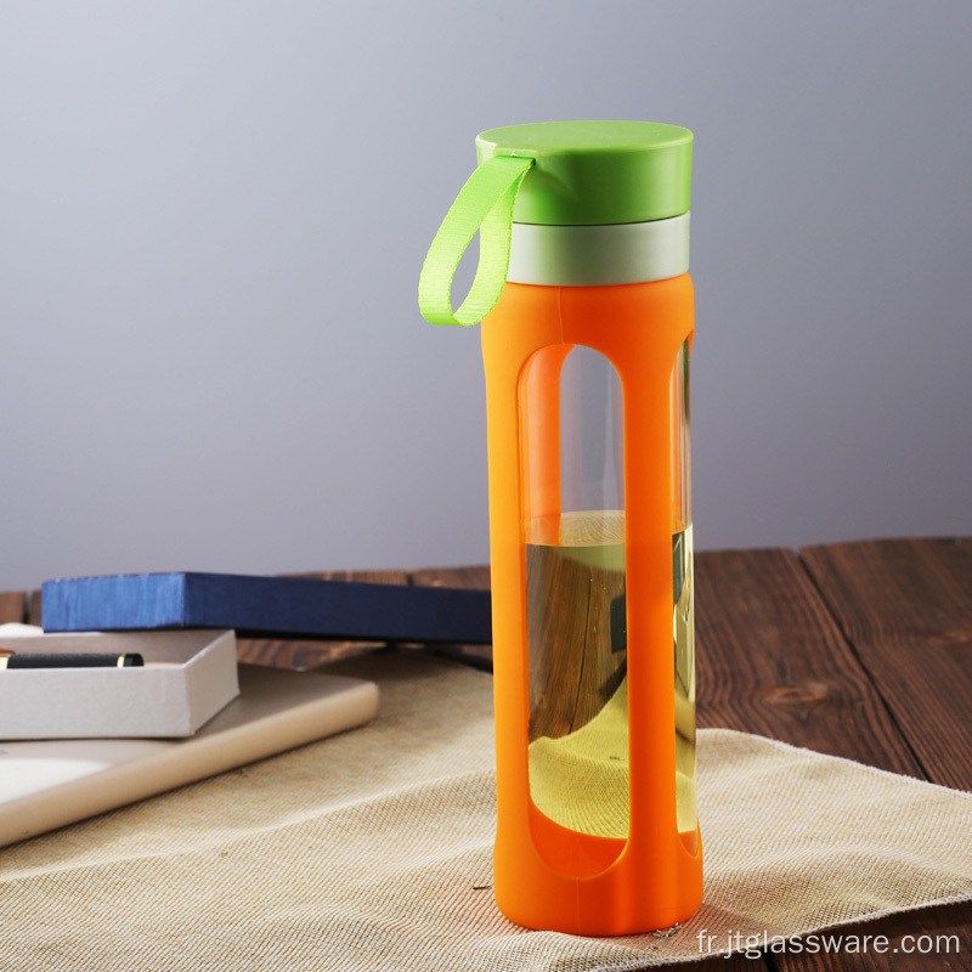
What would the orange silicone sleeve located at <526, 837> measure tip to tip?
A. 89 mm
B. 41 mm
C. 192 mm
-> C
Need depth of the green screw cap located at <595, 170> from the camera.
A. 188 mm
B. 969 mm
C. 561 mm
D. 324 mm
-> C
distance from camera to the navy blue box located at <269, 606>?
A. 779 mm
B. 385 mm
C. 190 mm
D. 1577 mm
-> A
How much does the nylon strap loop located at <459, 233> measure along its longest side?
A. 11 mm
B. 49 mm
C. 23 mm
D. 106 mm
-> B
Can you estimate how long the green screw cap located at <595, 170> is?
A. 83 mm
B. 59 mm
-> B
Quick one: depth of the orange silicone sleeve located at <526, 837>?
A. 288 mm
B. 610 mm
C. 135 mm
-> B
